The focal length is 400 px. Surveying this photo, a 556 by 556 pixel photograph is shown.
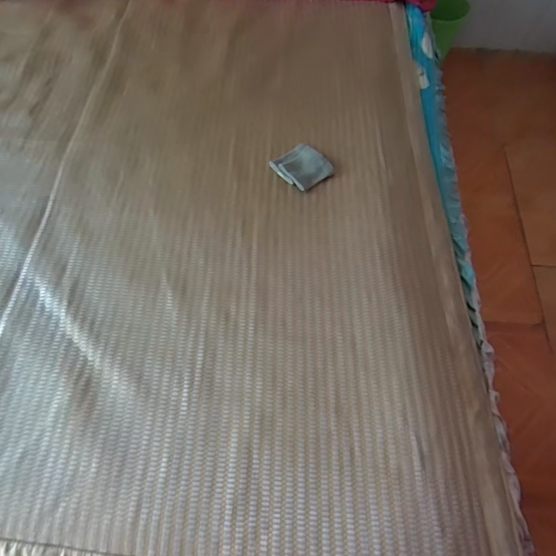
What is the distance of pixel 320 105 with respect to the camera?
1.049m

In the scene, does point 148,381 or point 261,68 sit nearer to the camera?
point 148,381

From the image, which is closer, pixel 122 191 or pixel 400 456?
pixel 400 456

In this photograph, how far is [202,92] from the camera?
1.075 meters

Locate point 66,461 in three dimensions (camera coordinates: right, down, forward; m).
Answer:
(-0.344, 0.299, 0.645)

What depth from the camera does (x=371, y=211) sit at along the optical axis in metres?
0.871

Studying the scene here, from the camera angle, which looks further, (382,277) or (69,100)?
(69,100)

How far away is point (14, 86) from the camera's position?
3.577ft

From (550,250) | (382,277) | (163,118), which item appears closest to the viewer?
(382,277)

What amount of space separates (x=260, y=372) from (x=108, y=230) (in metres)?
0.470

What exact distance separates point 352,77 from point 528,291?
875mm

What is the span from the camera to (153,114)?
1025 mm

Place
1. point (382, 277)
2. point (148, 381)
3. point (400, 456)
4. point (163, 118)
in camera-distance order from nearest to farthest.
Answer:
point (400, 456)
point (148, 381)
point (382, 277)
point (163, 118)

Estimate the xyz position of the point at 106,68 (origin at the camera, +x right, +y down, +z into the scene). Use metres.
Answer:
(-0.477, -0.584, 1.100)

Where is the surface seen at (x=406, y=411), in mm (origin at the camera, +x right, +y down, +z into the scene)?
(218, 226, 672)

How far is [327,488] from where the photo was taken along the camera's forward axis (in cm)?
62.4

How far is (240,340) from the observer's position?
2.450 feet

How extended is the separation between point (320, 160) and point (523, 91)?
1.232 m

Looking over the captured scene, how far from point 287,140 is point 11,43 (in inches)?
35.76

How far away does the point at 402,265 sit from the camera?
81.1cm

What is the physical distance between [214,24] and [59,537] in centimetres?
128.0

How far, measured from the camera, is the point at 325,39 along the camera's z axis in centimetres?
116.4

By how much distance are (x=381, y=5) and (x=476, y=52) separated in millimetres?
706
